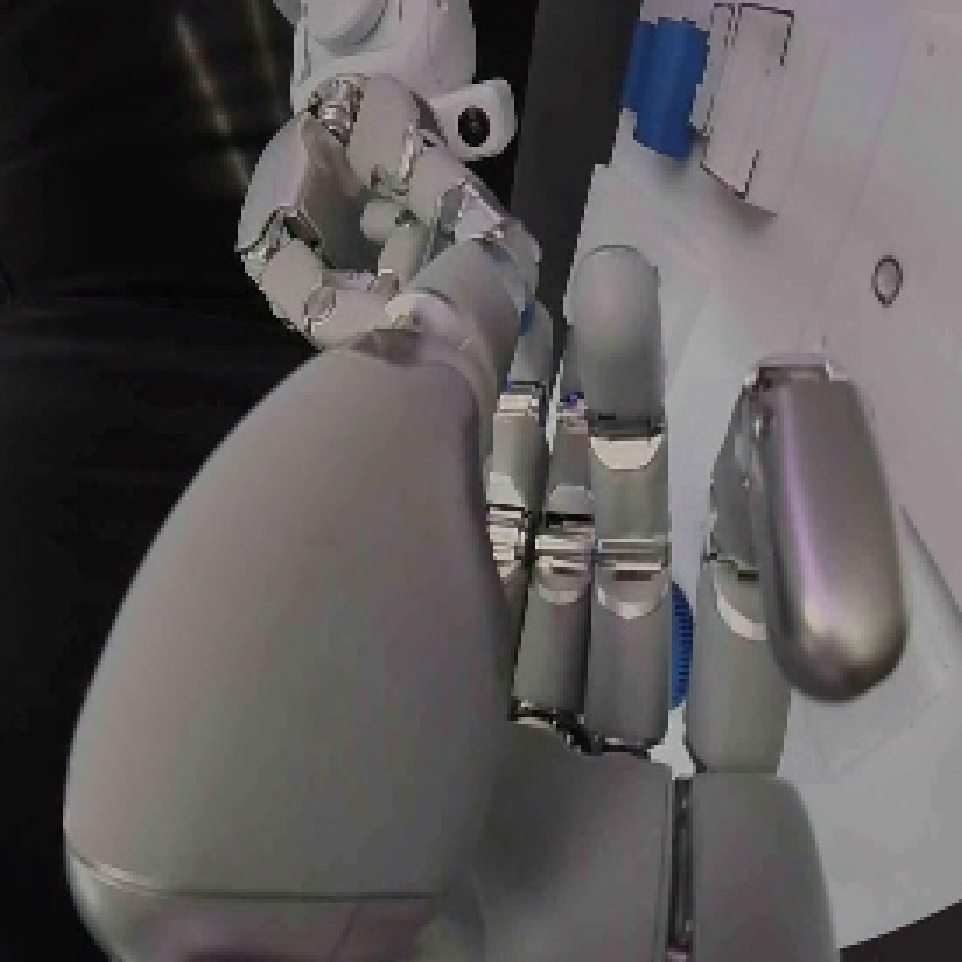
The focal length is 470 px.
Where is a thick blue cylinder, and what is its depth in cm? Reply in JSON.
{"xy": [666, 78], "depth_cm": 20.4}
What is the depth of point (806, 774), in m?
0.126
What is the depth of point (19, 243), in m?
1.199
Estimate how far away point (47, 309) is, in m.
1.240
